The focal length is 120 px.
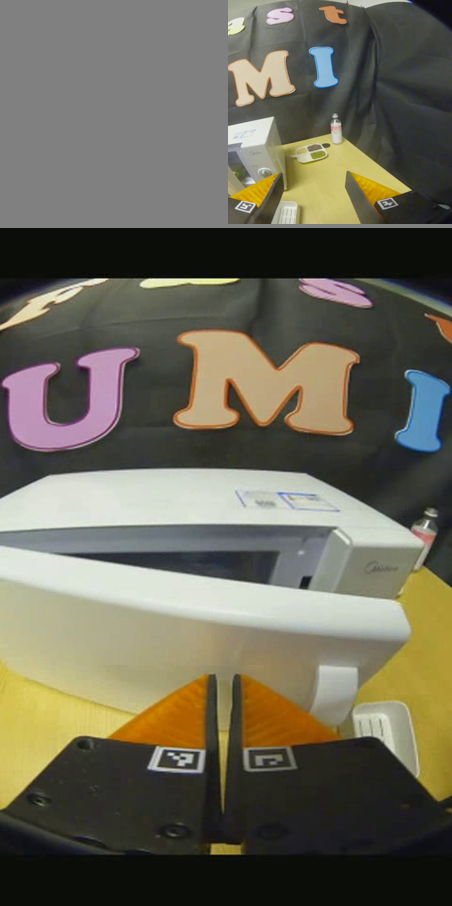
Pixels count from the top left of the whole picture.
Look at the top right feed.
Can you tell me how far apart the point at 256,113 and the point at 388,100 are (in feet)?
2.757

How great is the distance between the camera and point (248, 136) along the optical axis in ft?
0.925

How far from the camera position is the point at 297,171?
0.435 meters

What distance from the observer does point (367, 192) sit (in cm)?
8.9

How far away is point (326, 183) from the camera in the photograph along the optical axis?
1.202ft

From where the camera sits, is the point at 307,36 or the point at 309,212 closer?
the point at 309,212

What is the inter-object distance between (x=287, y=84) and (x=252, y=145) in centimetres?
46.8

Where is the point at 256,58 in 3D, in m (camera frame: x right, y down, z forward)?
(-0.434, -0.365, 0.496)

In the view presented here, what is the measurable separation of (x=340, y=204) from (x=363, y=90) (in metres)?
0.763

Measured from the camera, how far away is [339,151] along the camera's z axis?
578 mm

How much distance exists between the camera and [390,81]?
0.752 meters

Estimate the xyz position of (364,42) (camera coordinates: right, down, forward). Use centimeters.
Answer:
(21.4, -57.5, 74.5)

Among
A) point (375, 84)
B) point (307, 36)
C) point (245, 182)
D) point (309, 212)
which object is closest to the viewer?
point (309, 212)

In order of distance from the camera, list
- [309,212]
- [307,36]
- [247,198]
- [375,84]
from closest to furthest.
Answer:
[247,198] → [309,212] → [307,36] → [375,84]

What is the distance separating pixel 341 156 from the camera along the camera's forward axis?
21.24 inches

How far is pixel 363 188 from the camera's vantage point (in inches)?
3.79

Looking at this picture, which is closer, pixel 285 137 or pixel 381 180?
pixel 381 180

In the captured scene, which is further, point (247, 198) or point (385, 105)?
point (385, 105)

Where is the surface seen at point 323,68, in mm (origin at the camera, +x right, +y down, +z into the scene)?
(-83, -301, 686)

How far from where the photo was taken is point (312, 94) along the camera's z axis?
2.276ft

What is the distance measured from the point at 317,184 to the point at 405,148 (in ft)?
2.051

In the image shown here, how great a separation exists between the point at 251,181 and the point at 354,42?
3.499ft

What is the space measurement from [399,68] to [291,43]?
66.5cm
